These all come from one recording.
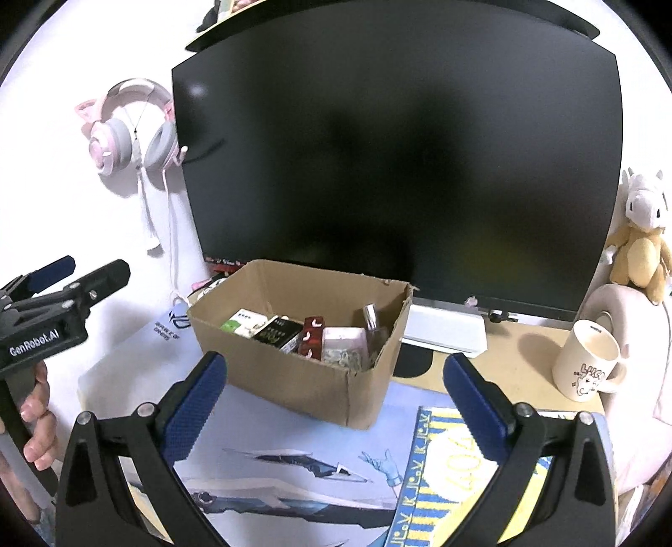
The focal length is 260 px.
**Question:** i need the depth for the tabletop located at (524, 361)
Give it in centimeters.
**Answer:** Approx. 30.7 centimetres

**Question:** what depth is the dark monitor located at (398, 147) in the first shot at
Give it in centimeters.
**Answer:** Approx. 23.5 centimetres

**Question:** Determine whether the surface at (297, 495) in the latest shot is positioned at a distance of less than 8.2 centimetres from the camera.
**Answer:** No

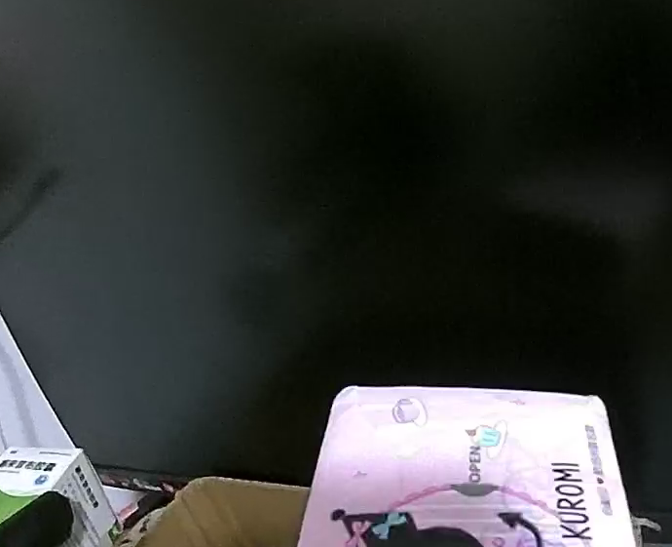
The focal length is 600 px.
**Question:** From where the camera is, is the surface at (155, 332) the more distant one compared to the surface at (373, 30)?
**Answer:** Yes

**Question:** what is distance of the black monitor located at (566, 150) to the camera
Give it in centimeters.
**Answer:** Approx. 16.2 centimetres

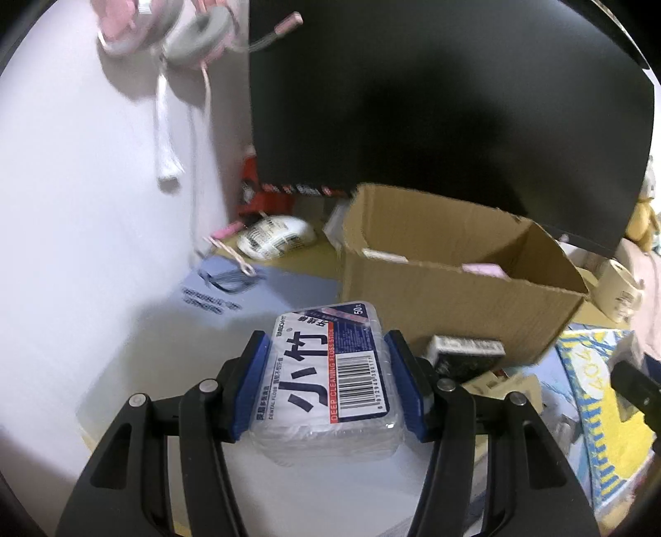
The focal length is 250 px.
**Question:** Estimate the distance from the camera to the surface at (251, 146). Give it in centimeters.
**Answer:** Approx. 46.2 centimetres

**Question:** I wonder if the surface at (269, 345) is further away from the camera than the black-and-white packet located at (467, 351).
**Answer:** No

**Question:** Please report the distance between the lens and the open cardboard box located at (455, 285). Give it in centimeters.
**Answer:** Approx. 15.5 centimetres

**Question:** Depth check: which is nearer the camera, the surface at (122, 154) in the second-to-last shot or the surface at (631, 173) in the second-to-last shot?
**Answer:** The surface at (631, 173) in the second-to-last shot

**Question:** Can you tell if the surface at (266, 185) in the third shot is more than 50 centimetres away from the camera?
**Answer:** No

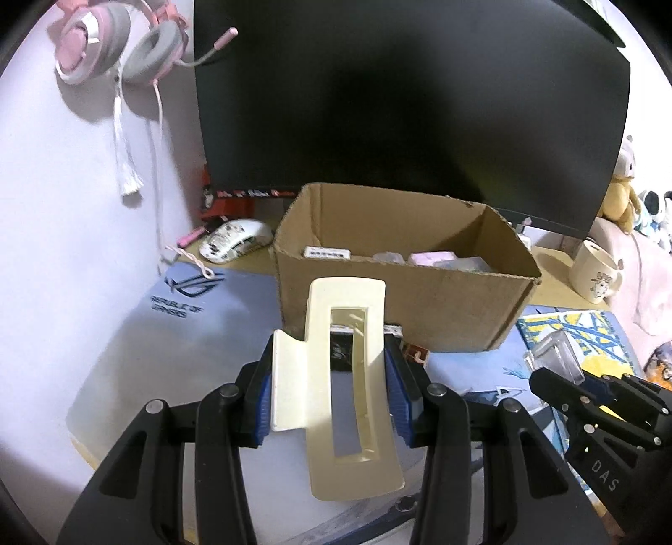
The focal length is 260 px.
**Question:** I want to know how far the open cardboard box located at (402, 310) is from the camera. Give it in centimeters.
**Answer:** Approx. 19.6 centimetres

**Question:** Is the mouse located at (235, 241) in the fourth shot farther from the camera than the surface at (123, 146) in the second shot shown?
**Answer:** Yes

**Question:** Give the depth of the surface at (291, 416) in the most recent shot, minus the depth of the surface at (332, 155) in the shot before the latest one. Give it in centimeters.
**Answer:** -17.9 centimetres

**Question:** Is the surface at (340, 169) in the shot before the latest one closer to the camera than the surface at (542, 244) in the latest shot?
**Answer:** Yes

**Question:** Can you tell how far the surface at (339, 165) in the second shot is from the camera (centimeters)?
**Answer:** Approx. 19.9 centimetres

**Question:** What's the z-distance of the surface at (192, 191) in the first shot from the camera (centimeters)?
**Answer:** Approx. 36.6 centimetres

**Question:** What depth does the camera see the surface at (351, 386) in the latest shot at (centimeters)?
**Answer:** Approx. 21.1 centimetres

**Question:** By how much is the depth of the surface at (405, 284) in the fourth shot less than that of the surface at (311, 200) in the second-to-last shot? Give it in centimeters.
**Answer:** 29.1 centimetres

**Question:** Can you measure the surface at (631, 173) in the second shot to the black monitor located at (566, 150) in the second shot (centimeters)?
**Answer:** Approx. 1.9 centimetres

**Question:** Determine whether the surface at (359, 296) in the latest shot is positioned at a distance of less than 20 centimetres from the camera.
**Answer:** Yes

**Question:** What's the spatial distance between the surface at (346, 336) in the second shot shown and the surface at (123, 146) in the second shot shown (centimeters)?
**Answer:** Approx. 12.3 centimetres

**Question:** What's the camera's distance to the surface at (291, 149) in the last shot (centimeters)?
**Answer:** Approx. 26.8 centimetres

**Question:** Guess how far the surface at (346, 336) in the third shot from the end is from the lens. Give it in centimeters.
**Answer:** Approx. 23.1 centimetres

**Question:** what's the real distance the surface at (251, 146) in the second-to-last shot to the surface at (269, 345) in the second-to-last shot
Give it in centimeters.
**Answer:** Approx. 47.3 centimetres

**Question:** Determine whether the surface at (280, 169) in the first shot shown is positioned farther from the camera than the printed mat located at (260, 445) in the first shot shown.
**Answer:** Yes

